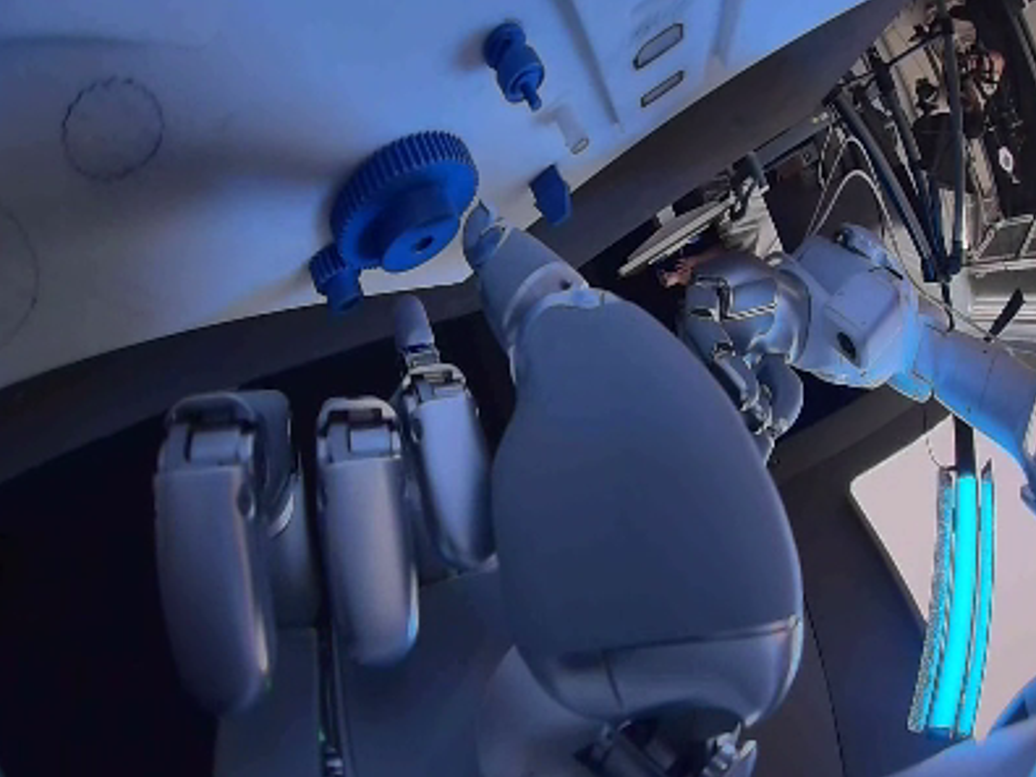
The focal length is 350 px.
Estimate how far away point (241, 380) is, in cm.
21.8
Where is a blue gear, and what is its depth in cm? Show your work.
Pixel: (404, 205)
Endpoints: (347, 262), (465, 143)
Apparent size = √((465 − 347)² + (262 − 143)²) = 168 px
True size ≈ 5.9 cm
Distance = focal length × true size / apparent size = 350 × 5.9 / 168 = 12.3 cm
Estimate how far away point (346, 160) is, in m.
0.100
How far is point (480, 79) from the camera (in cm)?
10.1
